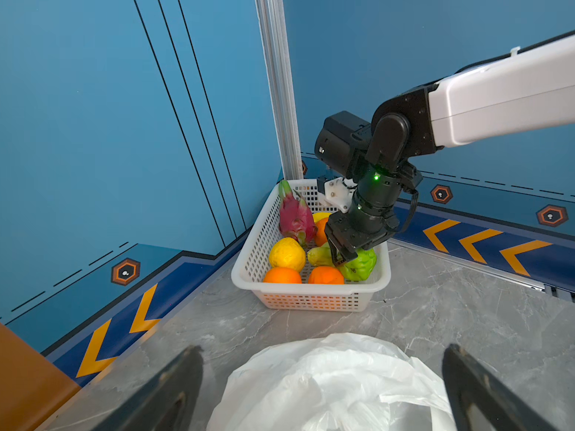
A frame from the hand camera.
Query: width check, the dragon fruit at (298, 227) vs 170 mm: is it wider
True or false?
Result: false
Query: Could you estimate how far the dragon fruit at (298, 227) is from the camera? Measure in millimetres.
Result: 545 mm
